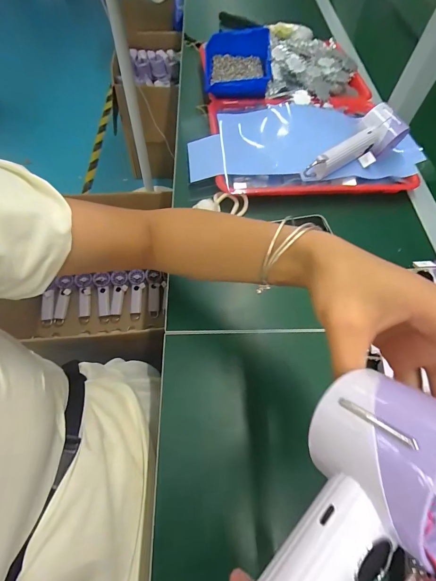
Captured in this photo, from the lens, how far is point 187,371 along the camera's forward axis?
42.9cm

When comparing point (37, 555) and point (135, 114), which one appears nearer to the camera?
point (37, 555)

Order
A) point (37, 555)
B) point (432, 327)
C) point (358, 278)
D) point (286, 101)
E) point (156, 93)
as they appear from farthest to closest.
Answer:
point (156, 93), point (286, 101), point (37, 555), point (358, 278), point (432, 327)

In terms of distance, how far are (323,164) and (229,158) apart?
260 mm

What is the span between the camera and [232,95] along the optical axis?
0.556 meters

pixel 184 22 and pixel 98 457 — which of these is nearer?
pixel 98 457

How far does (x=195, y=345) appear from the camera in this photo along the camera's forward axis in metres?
0.422

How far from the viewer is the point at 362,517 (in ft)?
0.424

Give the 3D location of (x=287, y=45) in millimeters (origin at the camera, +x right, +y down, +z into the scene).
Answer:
(139, -494, 624)

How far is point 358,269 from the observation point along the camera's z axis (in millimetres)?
187

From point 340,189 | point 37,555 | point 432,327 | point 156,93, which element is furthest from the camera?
point 156,93

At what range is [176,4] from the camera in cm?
103.2

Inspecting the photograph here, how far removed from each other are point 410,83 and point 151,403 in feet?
2.209

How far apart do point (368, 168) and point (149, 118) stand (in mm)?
850

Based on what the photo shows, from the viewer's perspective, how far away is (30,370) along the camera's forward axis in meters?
0.270

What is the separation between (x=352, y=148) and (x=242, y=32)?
0.896ft

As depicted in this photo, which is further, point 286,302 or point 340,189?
point 340,189

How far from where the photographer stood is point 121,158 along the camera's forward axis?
1314mm

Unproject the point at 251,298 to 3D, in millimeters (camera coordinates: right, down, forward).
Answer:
(44, 11, 405)

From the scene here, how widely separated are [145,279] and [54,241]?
0.904m

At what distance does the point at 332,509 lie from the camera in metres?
0.134

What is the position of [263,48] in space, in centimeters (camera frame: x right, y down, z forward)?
(8.0, -42.7, 54.6)

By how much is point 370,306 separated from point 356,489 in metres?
0.089
